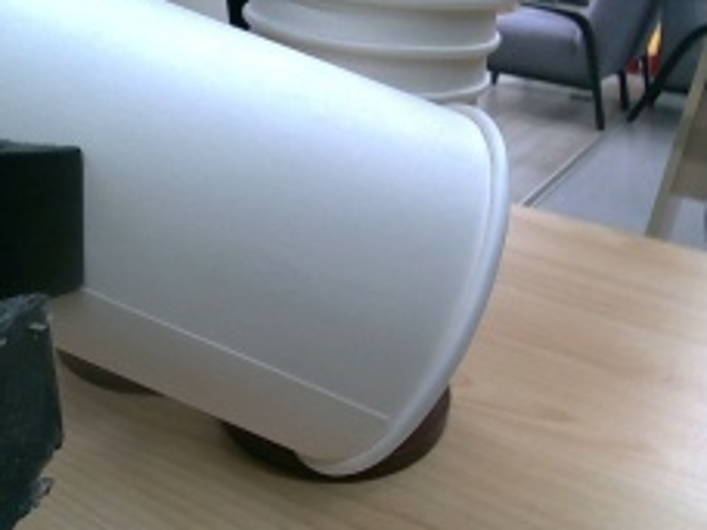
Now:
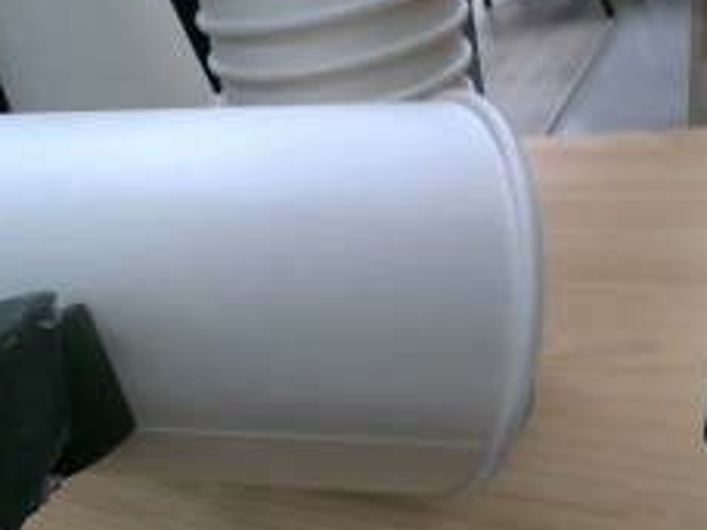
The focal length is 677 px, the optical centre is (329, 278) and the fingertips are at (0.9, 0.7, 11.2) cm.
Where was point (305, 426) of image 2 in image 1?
[247, 341]
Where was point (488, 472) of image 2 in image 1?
[383, 450]
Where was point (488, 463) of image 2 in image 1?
[387, 437]
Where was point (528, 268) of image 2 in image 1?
[483, 271]
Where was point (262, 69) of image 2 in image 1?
[294, 27]
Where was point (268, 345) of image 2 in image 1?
[238, 248]
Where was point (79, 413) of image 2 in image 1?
[39, 250]
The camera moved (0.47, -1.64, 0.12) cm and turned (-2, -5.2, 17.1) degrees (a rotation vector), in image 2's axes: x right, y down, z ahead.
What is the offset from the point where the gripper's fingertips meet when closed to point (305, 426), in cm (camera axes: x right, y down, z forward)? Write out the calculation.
Match in image 1: (247, 341)
Lens distortion: small
Corrected for the turn = (247, 341) rotated by (2, 5.2, -17.1) degrees = (327, 329)
Disparity in y = 329 - 426 = -97 px
Pixels from centre = 329 - 278 = 51 px
Depth = (focal length * move down - pixels from centre * move ahead) / disparity = (677 * (-1.64) - 51 * 0.12) / (-97) = (-1110.28 - 6.12) / (-97) = -1116.4 / (-97) = 11.5 cm
Right of the camera = (x - centre x) * depth / focal length = (305 - 329) * 11.5 / 677 = -0.4 cm
Down from the camera = (y - centre y) * depth / focal length = (426 - 278) * 11.5 / 677 = 2.5 cm
Offset = (right, down, depth) - fingertips = (-0.4, 2.5, 11.5) - (0.9, 0.7, 11.2) = (-1.3, 1.8, 0.3) cm
Between the fingers? no
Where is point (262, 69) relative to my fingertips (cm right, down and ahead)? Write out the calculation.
Match in image 1: (294, 27)
Lens distortion: small
Corrected for the turn = (294, 27) rotated by (2, 5.2, -17.1) degrees = (278, 14)
Disparity in y = 14 - 69 = -55 px
Pixels from centre = 14 - 278 = -264 px
Depth = (focal length * move down - pixels from centre * move ahead) / disparity = (677 * (-1.64) - (-264) * 0.12) / (-55) = (-1110.28 - (-31.68)) / (-55) = -1078.6 / (-55) = 19.6 cm
Right of the camera = (x - centre x) * depth / focal length = (262 - 329) * 19.6 / 677 = -1.9 cm
Down from the camera = (y - centre y) * depth / focal length = (69 - 278) * 19.6 / 677 = -6.1 cm
Offset = (right, down, depth) - fingertips = (-1.9, -6.1, 19.6) - (0.9, 0.7, 11.2) = (-2.8, -6.8, 8.4) cm
Between the fingers? no
